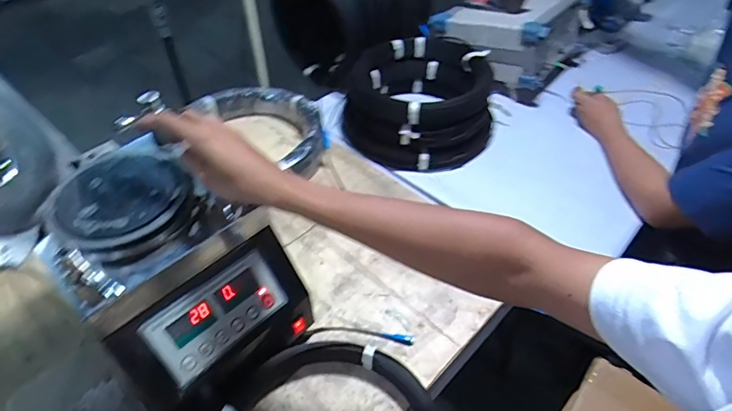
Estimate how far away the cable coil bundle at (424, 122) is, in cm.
99.3
